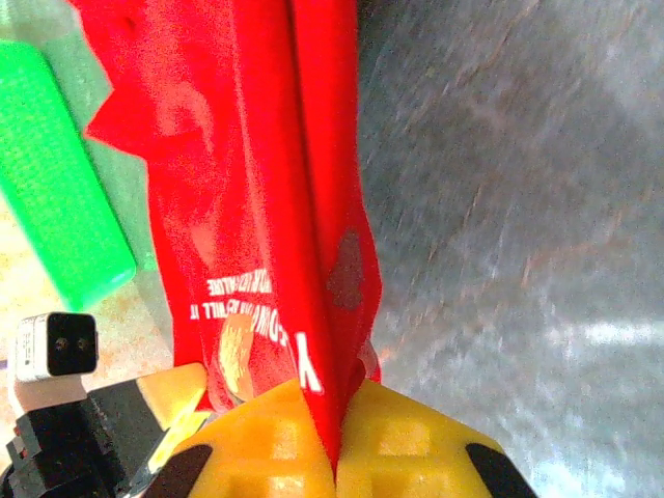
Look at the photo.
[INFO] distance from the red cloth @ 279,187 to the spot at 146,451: 22.6cm
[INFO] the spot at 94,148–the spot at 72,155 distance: 3.7cm
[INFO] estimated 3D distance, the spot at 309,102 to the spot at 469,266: 8.6cm
